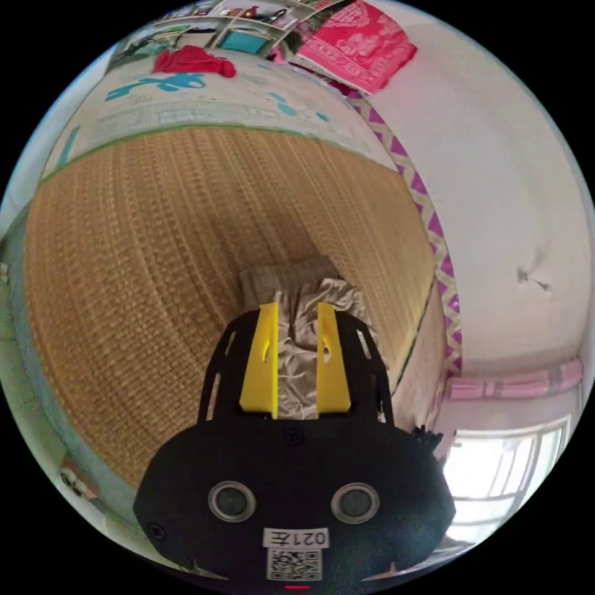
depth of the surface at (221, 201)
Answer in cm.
approximately 24.6 cm
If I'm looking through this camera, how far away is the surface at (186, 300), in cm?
approximately 20.8 cm
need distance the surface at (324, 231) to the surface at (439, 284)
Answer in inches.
approximately 62.9 in
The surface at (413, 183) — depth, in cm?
approximately 107.8 cm
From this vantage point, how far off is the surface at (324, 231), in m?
approximately 0.380 m
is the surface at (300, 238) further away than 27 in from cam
no
